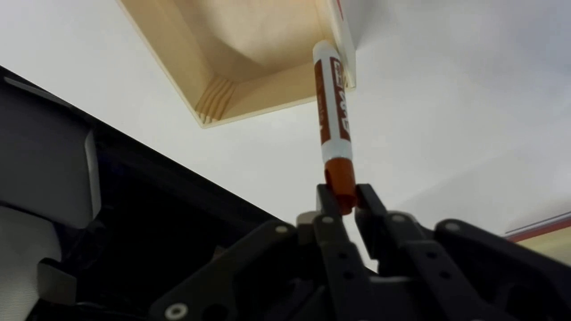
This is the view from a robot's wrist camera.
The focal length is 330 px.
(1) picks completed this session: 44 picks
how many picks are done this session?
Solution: 44 picks
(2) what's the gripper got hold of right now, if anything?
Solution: It's holding an orange-brown and white marker by its capped end.
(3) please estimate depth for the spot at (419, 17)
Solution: 0.250 m.
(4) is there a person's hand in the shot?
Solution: No, none in view.
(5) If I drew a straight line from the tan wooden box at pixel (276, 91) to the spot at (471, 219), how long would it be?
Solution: 0.299 m.
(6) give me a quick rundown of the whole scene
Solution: A black gripper is holding an orange-brown and white marker over a white surface. A light wooden box or tray sits near the top, with part of another wooden item at the right edge. The lower left is dark, past the edge of the white surface.
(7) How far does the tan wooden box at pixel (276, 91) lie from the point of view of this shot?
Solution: 0.267 m.
